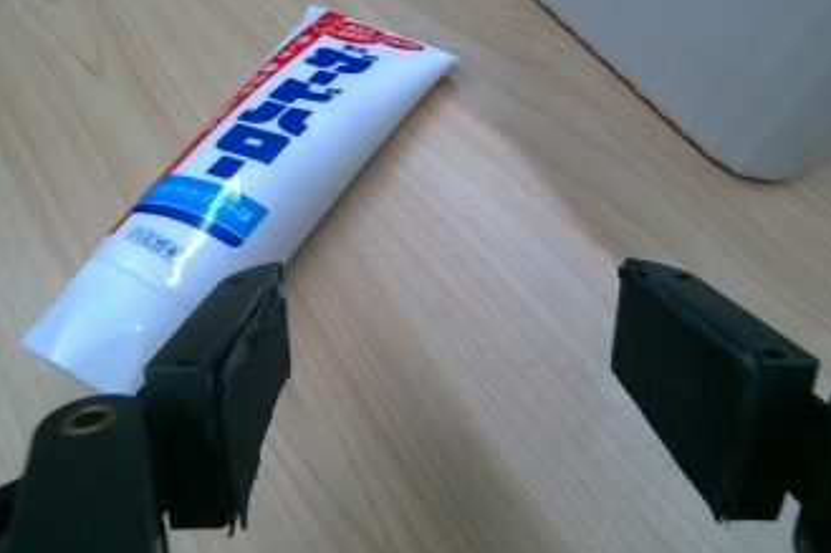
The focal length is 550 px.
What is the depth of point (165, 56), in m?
0.210
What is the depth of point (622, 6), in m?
0.182
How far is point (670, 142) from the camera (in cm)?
19.2
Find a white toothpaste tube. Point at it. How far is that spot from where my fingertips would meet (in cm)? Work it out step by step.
Where the fingertips would meet: at (451, 289), depth ~ 11.2 cm
White toothpaste tube: at (226, 215), depth ~ 14.0 cm
Ahead = object depth - fingertip depth = 14.0 - 11.2 = 2.8 cm
Right of the fingertips ~ -5.5 cm
Down from the fingertips ~ -1.7 cm
Straight-line distance = sqrt(ahead**2 + right**2 + down**2) = sqrt(2.8**2 + (-5.5)**2 + (-1.7)**2) = 6.4 cm
